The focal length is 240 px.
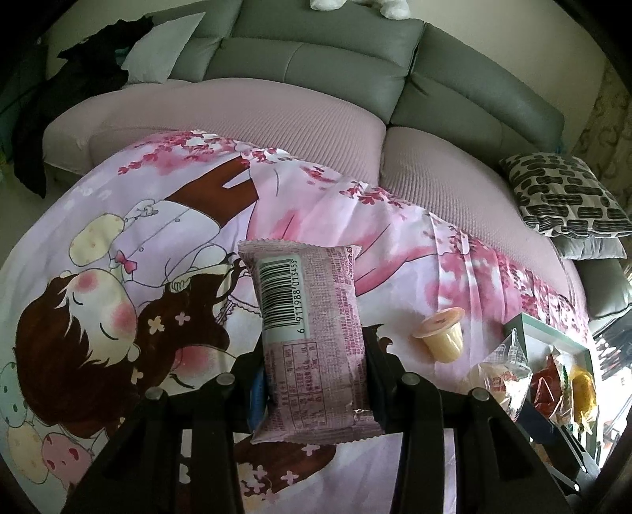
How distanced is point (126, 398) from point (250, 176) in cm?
24.4

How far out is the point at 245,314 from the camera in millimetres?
164

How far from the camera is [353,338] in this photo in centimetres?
9.2

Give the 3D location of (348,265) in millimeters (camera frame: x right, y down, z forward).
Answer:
(15, -3, 110)

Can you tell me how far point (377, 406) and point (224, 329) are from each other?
0.11 meters

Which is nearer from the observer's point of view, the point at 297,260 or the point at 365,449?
the point at 297,260

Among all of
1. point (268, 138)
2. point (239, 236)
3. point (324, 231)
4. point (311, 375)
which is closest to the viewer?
point (311, 375)

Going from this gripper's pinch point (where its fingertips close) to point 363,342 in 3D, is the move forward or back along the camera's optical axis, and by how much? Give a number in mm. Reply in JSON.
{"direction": "back", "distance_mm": 35}

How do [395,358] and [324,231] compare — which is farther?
[324,231]

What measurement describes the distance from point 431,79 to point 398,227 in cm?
81.0

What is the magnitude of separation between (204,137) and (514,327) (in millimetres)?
481

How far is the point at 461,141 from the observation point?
64.5 centimetres

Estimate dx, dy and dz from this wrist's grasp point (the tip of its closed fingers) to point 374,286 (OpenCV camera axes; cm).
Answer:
(5.2, -2.3, 7.6)

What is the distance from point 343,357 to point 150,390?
0.07m

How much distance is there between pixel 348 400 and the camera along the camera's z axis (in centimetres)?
8.3

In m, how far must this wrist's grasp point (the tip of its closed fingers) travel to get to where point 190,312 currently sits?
0.09

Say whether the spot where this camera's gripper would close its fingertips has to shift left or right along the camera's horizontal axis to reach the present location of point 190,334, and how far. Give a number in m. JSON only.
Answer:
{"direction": "left", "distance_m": 0.083}

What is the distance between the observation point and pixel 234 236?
0.640 ft

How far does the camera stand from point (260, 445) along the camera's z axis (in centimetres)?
11.6

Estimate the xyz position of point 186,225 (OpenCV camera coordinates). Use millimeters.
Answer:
(-111, -40, 187)

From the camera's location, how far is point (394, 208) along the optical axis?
0.914 feet

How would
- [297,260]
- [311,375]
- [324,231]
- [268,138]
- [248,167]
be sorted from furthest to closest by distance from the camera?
[268,138] → [248,167] → [324,231] → [297,260] → [311,375]

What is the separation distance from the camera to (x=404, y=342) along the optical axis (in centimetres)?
17.9

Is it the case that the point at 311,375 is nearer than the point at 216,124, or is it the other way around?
the point at 311,375

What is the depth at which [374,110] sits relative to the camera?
690 mm

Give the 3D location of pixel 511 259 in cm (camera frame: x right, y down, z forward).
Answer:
(33.1, -2.2, 31.0)

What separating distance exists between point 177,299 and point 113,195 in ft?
0.54
